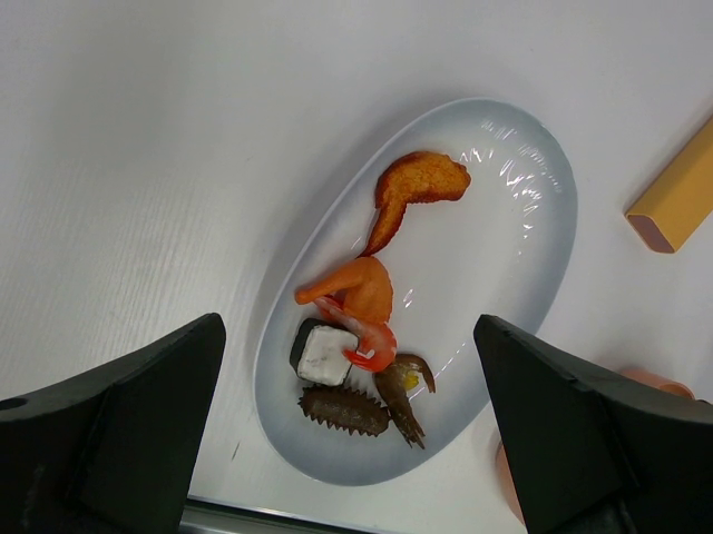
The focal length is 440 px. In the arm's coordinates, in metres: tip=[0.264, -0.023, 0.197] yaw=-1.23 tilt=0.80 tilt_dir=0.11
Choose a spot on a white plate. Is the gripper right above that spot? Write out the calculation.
White plate: at (501, 223)
Going straight down, the gripper lands at: (300, 275)
Error right in the picture ≈ 0.164 m
Error up in the picture ≈ 0.041 m
Picture right, in the arm's axes = (cos(yaw), sin(yaw)) = (cos(-1.23), sin(-1.23)) = (0.334, -0.942)
Picture up, in the arm's axes = (-sin(yaw), cos(yaw)) = (0.942, 0.334)
Move = error right · picture right + error up · picture up = 0.164 · (0.334, -0.942) + 0.041 · (0.942, 0.334) = (0.093, -0.141) m
New position = tip + move = (0.264, -0.023) + (0.093, -0.141) = (0.357, -0.164) m
Distance to move = √(0.093² + (-0.141)²) = 0.169 m
Lined up (within 0.02 m)? 0.169 ≥ 0.02, so no
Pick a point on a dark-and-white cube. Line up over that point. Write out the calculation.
Dark-and-white cube: at (325, 350)
Going straight down, the gripper lands at: (300, 275)
Error right in the picture ≈ 0.016 m
Error up in the picture ≈ -0.052 m
Picture right, in the arm's axes = (cos(yaw), sin(yaw)) = (cos(-1.23), sin(-1.23)) = (0.334, -0.942)
Picture up, in the arm's axes = (-sin(yaw), cos(yaw)) = (0.942, 0.334)
Move = error right · picture right + error up · picture up = 0.016 · (0.334, -0.942) + (-0.052) · (0.942, 0.334) = (-0.044, -0.032) m
New position = tip + move = (0.264, -0.023) + (-0.044, -0.032) = (0.220, -0.055) m
Distance to move = √((-0.044)² + (-0.032)²) = 0.054 m
Lined up to begin with (within 0.02 m)? 0.054 ≥ 0.02, so no
